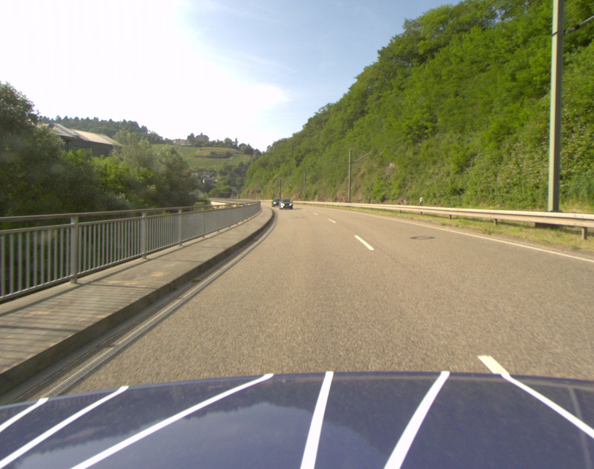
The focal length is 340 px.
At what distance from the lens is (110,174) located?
43969 mm

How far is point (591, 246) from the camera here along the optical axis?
7.31m

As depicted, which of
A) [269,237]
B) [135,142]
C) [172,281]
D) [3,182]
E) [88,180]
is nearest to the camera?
[172,281]

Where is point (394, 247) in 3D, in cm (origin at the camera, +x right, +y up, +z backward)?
(314, -39, -1056)

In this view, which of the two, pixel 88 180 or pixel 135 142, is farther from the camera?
pixel 135 142

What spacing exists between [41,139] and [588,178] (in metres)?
40.2

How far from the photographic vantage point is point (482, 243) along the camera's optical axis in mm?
10233

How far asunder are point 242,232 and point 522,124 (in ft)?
74.0

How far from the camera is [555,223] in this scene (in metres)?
8.51

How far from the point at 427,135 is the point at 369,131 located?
24905 millimetres

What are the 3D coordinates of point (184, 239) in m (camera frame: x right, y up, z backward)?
(-3.47, -0.12, -11.38)

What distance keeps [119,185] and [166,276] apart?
44051 millimetres

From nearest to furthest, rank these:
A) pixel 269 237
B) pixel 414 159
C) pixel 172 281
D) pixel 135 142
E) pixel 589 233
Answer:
pixel 172 281
pixel 589 233
pixel 269 237
pixel 414 159
pixel 135 142

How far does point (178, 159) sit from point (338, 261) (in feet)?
220

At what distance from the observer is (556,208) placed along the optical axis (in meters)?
9.42

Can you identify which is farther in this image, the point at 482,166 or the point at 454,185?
the point at 454,185

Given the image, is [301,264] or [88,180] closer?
[301,264]

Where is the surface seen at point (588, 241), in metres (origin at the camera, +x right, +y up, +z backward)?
(7.09, -0.18, -7.66)

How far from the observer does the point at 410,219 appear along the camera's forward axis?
65.1ft

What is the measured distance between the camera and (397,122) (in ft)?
159

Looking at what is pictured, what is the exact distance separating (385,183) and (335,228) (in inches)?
1329

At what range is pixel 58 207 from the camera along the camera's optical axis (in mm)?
26929

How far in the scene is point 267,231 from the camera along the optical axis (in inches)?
742
